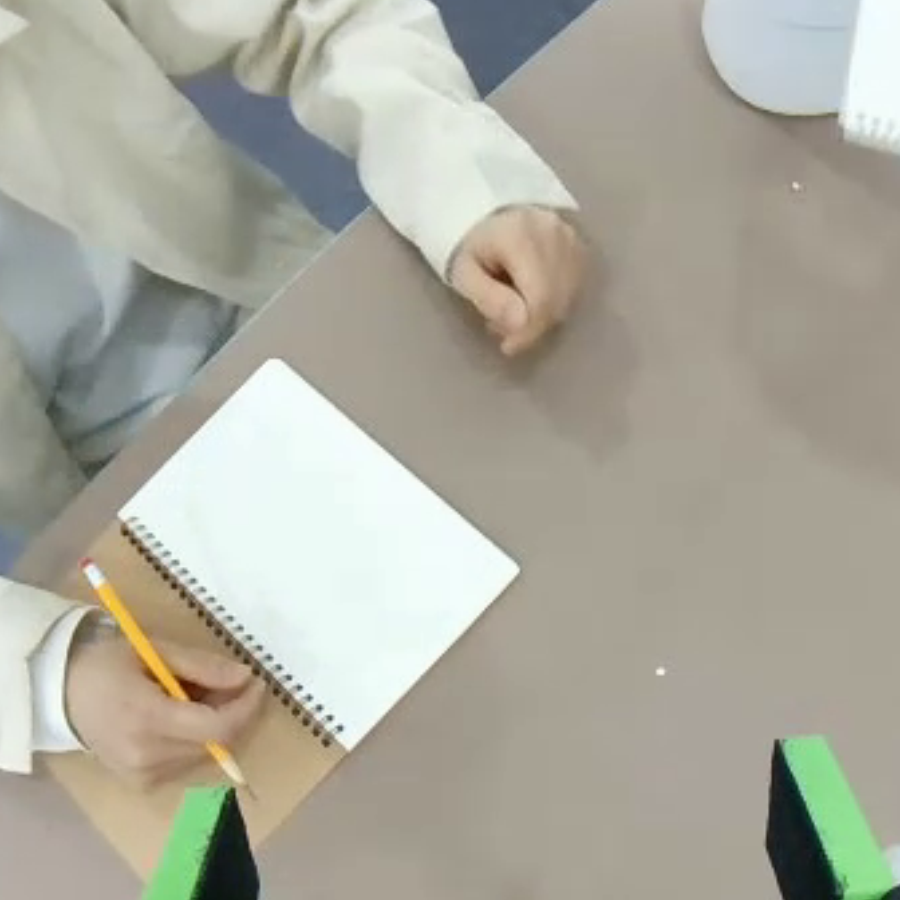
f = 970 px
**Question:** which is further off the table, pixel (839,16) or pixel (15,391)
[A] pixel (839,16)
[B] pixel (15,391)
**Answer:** [A] pixel (839,16)

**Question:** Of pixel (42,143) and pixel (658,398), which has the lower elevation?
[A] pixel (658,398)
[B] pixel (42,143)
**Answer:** [A] pixel (658,398)

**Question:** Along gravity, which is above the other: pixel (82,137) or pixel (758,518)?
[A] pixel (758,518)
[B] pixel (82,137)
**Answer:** [B] pixel (82,137)

